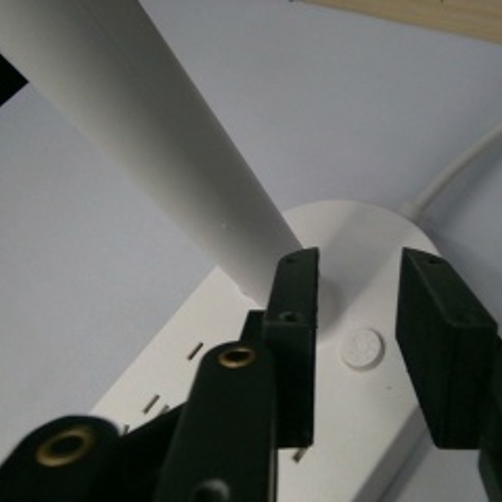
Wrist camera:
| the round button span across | 1.4 cm |
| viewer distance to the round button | 14.8 cm |
